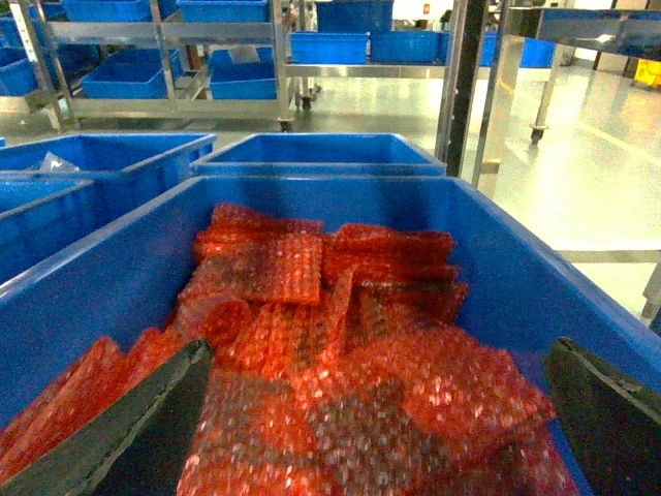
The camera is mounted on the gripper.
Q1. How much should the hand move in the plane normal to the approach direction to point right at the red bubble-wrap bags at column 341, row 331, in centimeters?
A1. 0.9cm to the left; 14.6cm down

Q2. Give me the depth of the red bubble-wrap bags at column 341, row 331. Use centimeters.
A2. 32.8cm

